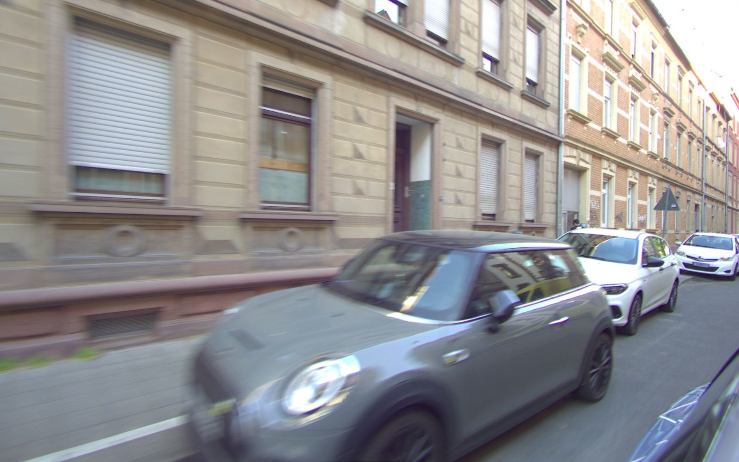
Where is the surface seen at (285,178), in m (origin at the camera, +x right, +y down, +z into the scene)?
(-1.31, -0.79, 5.97)

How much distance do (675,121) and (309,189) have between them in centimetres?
2370

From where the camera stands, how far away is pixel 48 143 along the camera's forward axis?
383cm

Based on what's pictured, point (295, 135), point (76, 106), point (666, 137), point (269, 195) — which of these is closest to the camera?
point (76, 106)

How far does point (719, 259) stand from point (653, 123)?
343 inches

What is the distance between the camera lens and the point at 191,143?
4705mm

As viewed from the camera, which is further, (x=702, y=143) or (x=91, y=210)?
(x=702, y=143)

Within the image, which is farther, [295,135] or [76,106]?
[295,135]

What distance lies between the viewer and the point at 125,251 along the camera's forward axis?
14.1 feet

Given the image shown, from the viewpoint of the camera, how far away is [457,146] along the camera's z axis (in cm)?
832

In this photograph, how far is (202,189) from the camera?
486 cm

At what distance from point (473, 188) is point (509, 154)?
1.73m

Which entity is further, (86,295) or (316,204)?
(316,204)

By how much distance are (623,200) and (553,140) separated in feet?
22.0

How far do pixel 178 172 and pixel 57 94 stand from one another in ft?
4.38

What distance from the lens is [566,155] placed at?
11924mm

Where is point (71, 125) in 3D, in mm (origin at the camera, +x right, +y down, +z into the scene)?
(-3239, -1101, 4111)

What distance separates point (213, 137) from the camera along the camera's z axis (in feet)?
16.1

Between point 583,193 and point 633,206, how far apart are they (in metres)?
5.63

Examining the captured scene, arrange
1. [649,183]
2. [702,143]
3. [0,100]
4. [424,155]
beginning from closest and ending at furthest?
[0,100] < [424,155] < [649,183] < [702,143]

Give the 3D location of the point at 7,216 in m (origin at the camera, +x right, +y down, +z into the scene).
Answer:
(-3.51, -0.14, 3.66)

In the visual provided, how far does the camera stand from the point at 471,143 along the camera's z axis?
8.72 metres

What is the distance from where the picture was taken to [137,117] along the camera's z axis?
179 inches
